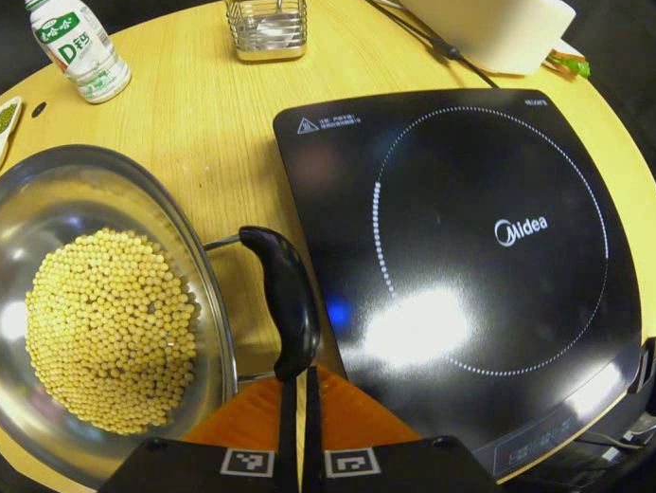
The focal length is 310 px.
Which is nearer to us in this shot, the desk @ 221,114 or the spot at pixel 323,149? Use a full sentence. In the comparison between the desk @ 221,114 and the spot at pixel 323,149, the closer to the camera is the spot at pixel 323,149.
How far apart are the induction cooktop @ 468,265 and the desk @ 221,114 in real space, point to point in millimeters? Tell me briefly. From the induction cooktop @ 468,265 to the desk @ 221,114 it is 241mm.
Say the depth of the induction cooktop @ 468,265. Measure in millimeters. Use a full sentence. The picture puts the induction cooktop @ 468,265 at a depth of 156mm.
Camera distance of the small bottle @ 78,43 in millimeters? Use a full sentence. In camera coordinates, the small bottle @ 78,43 has a depth of 145mm.
